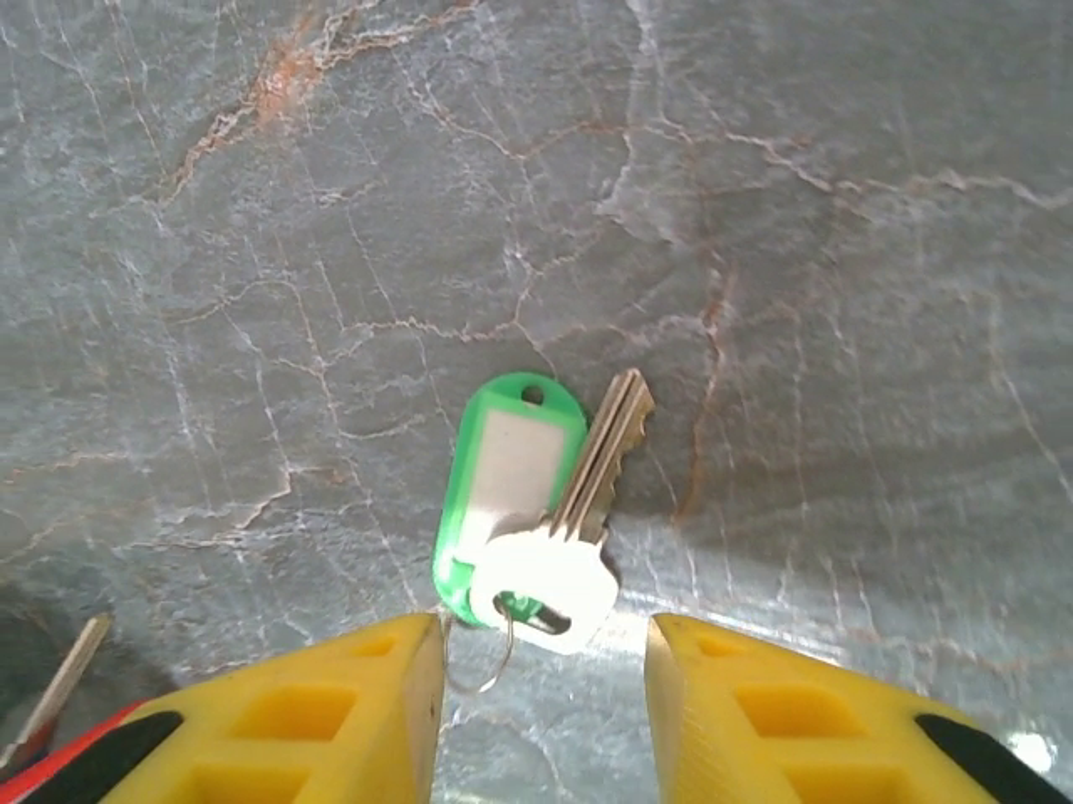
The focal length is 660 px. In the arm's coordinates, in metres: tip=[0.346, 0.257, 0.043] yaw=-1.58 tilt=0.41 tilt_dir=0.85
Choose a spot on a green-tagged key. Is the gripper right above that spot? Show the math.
Green-tagged key: at (523, 427)
Where the gripper would land: (584, 577)
Gap right in the picture: about -0.011 m
Gap up in the picture: about 0.026 m
Picture right, in the arm's axes = (cos(yaw), sin(yaw)) = (cos(-1.58), sin(-1.58)) = (-0.009, -1.000)
Picture up, in the arm's axes = (-sin(yaw), cos(yaw)) = (1.000, -0.009)
Move = gap right * picture right + gap up * picture up = -0.011 * (-0.009, -1.000) + 0.026 * (1.000, -0.009) = (0.026, 0.011) m
Target = tip + move = (0.346, 0.257) + (0.026, 0.011) = (0.372, 0.268) m
Length of the move = sqrt(0.026^2 + 0.011^2) = 0.028 m
Lined up (within 0.02 m)? 0.028 >= 0.02, so no
